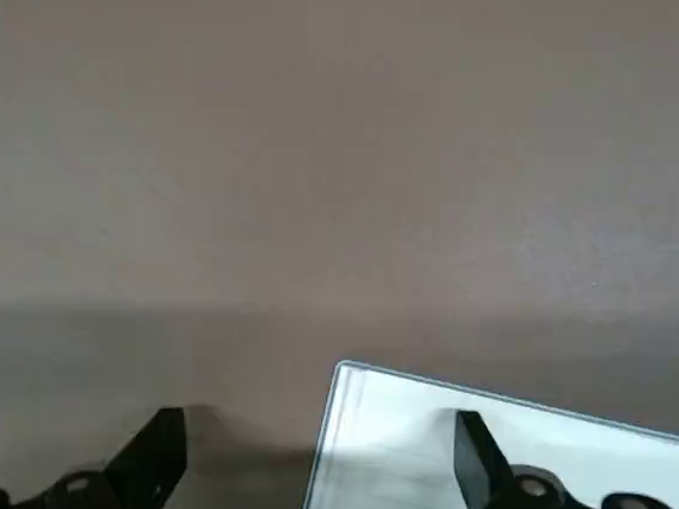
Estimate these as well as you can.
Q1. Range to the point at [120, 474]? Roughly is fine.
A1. 11 centimetres

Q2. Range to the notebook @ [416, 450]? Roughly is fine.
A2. 14 centimetres

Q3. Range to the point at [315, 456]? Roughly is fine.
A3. 15 centimetres

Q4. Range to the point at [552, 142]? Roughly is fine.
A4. 16 centimetres

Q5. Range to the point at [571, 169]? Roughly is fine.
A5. 16 centimetres

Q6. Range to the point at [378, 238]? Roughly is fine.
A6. 16 centimetres

